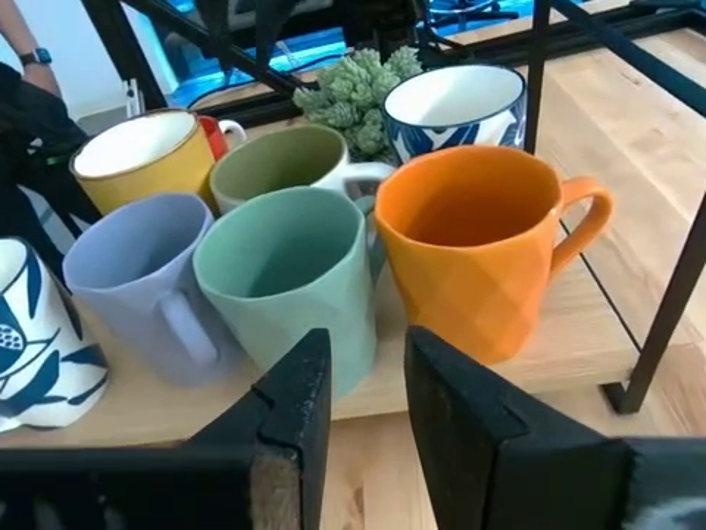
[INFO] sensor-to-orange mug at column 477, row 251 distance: 204 mm
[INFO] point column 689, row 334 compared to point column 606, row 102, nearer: Point column 689, row 334
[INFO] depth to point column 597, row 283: 304 mm
